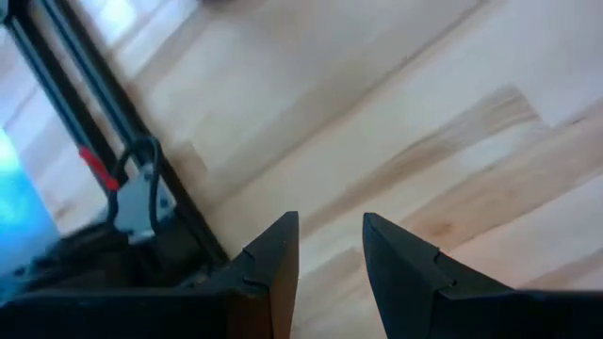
Prompt: Can you tell how far the point at column 366, row 280 is from the camera?
A: 85.2 cm B: 26.0 cm C: 38.6 cm D: 57.4 cm
Response: B

Prompt: What's the distance between the point at column 409, row 103 and the point at column 84, row 56?
A: 32.4 cm B: 66.1 cm
Response: A

Prompt: Depth estimate for the point at column 439, row 141, please.
A: 62.4 cm B: 38.1 cm C: 23.2 cm
Response: C

Prompt: Could you estimate how far the point at column 409, row 103 is from the camera?
A: 23.6 cm B: 37.8 cm
Response: A

Prompt: 13 cm: is the point at column 479, row 84 farther than that from the camera?
A: Yes B: No
Response: A

